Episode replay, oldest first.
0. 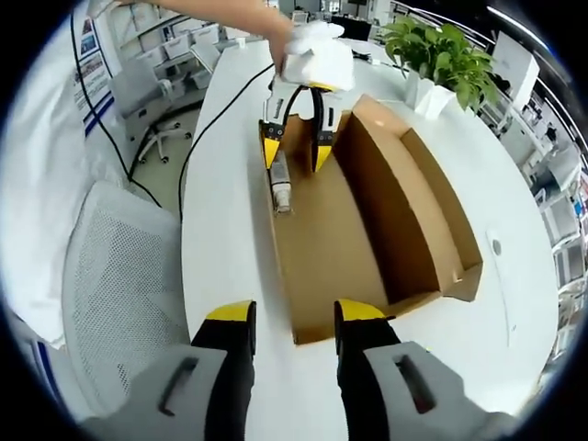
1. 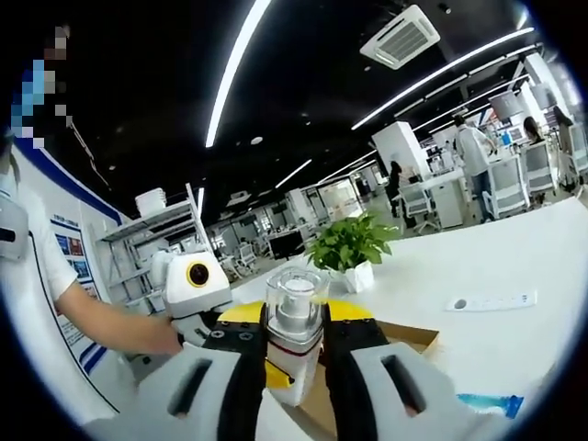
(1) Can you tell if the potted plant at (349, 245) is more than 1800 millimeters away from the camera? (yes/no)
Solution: No
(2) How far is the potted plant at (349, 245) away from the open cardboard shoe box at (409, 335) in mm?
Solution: 421 millimeters
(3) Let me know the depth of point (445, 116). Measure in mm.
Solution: 3997 millimeters
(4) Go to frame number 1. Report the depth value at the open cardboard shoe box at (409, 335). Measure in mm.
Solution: 350 millimeters
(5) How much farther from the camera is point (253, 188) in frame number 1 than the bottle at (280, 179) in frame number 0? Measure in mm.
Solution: 5493 millimeters
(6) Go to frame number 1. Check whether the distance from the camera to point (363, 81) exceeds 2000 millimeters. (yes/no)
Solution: Yes
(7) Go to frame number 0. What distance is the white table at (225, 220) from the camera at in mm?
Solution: 289 millimeters
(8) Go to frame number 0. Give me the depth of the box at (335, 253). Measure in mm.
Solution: 260 millimeters
